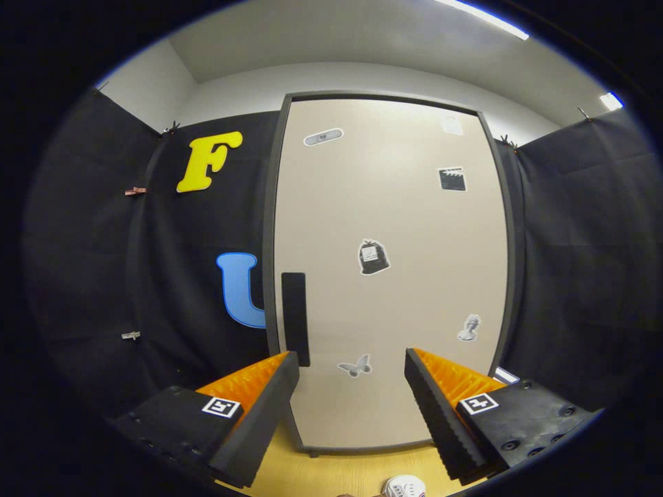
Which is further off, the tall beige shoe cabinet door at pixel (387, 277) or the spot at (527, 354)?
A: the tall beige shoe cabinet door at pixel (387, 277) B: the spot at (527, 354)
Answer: B
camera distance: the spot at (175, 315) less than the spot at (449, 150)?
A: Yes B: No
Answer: B
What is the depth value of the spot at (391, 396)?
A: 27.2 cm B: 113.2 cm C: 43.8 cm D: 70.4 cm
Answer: A
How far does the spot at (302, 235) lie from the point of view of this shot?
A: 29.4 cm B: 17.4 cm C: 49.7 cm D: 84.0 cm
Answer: A
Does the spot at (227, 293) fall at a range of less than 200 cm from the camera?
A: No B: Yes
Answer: B
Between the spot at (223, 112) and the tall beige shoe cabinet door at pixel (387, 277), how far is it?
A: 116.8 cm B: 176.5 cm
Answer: A
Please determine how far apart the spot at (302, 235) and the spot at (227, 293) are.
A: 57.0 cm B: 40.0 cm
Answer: A
